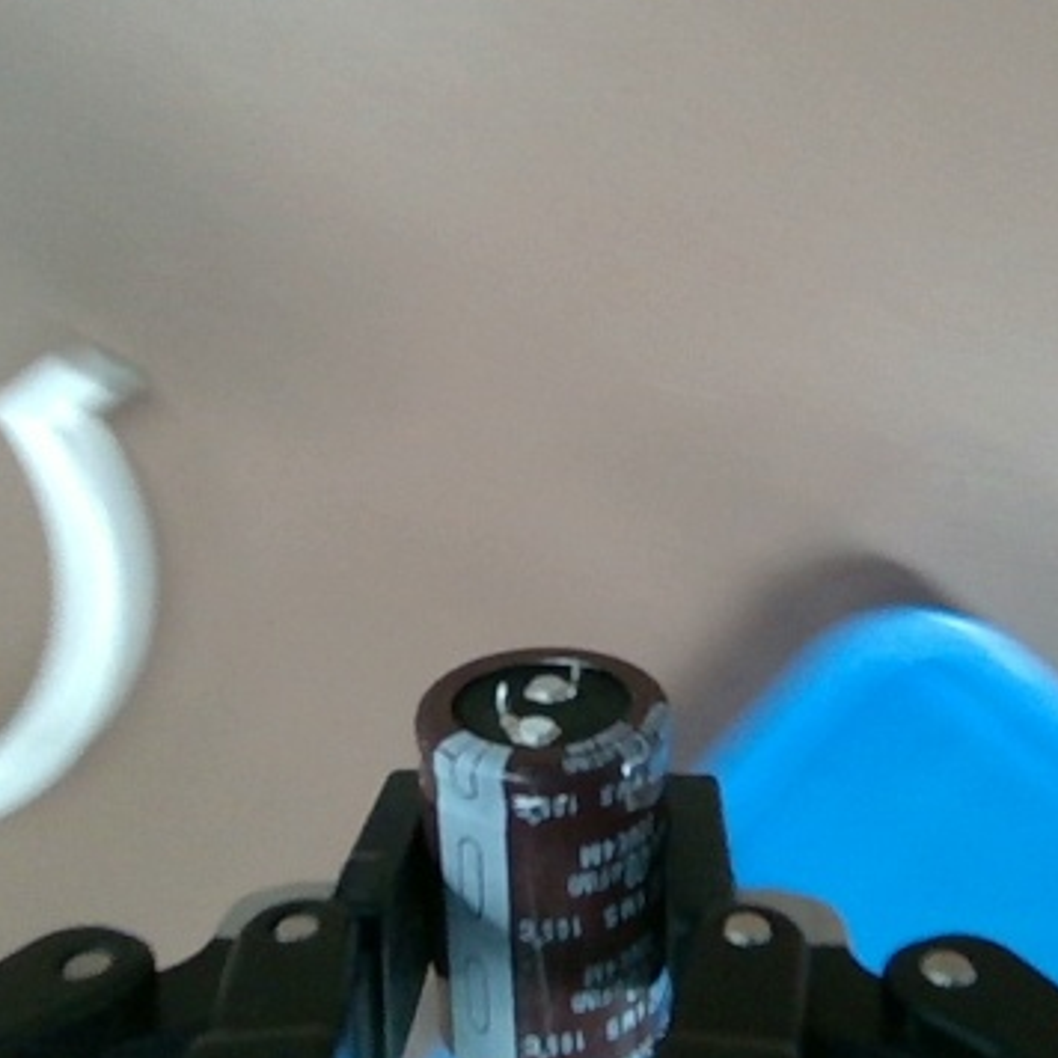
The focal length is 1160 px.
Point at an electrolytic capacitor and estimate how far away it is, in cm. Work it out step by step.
Position in the image: (545, 866)
Endpoints: (441, 876), (660, 867)
Span in pixels = sqrt((660 - 441)**2 + (876 - 867)**2) = 219 px
Real span ~ 2.5 cm
Distance from the camera = focal length * real span / span in pixels = 1160 * 2.5 / 219 = 13.2 cm
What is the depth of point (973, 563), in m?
0.345
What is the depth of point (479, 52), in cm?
31.5
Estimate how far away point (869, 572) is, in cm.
34.5
